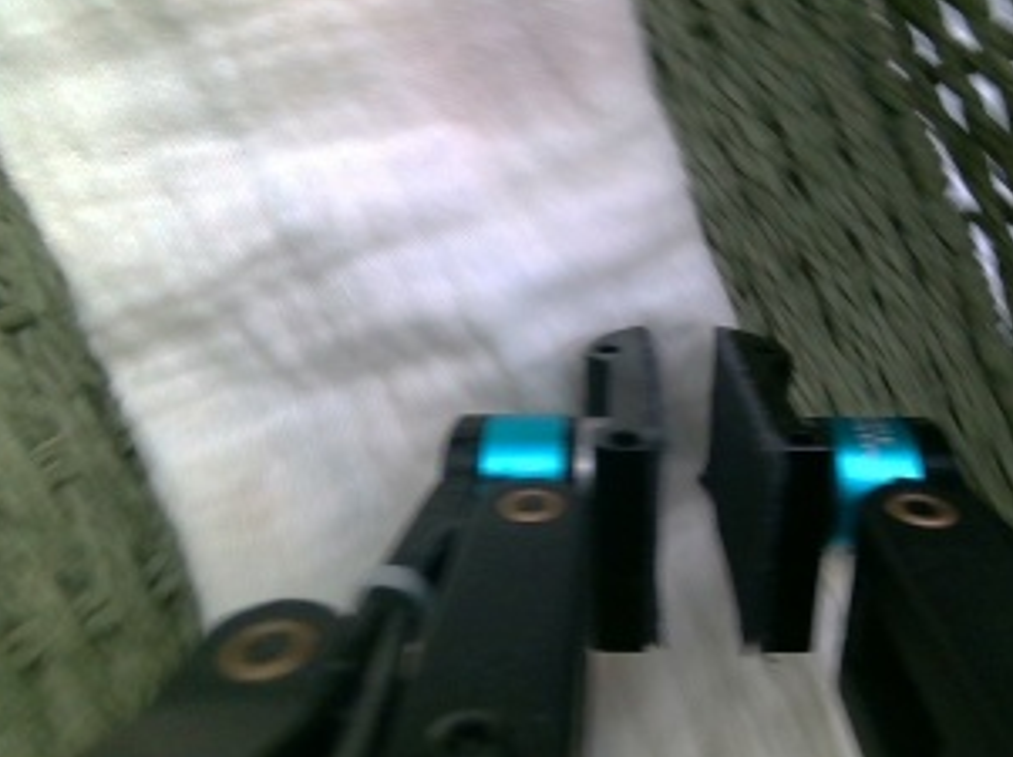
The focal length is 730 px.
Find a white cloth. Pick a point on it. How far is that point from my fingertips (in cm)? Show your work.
Where the fingertips would meet: pixel (671, 405), depth ≈ 11.4 cm
White cloth: pixel (334, 146), depth ≈ 11.1 cm
Forward = object depth - fingertip depth = 11.1 - 11.4 = -0.3 cm
Right of the fingertips ≈ -5.1 cm
Down from the fingertips ≈ -3.9 cm
Total distance = √(forward² + right² + down²) = √((-0.3)² + (-5.1)² + (-3.9)²) = 6.4 cm
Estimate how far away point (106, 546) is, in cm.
10.7
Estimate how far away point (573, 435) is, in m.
0.08
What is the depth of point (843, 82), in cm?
12.4
